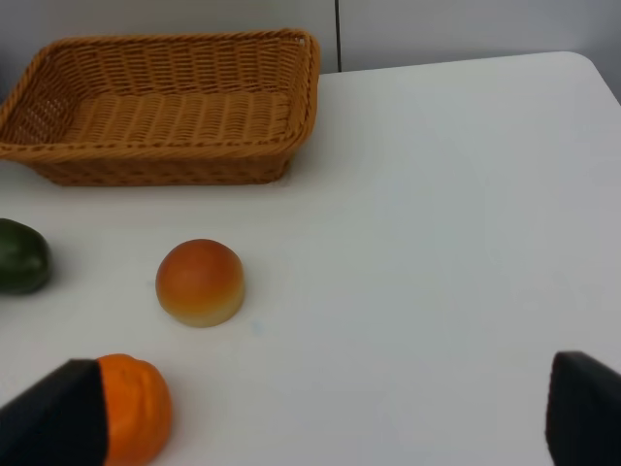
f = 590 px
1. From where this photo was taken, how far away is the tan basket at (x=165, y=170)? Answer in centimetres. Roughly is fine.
54
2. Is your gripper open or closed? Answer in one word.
Open
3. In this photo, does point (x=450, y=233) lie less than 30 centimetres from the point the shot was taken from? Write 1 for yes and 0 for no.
0
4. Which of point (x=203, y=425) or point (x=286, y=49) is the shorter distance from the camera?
point (x=203, y=425)
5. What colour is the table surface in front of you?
The table surface is white.
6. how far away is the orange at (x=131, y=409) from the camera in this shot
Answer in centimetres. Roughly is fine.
34
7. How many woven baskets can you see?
Just one
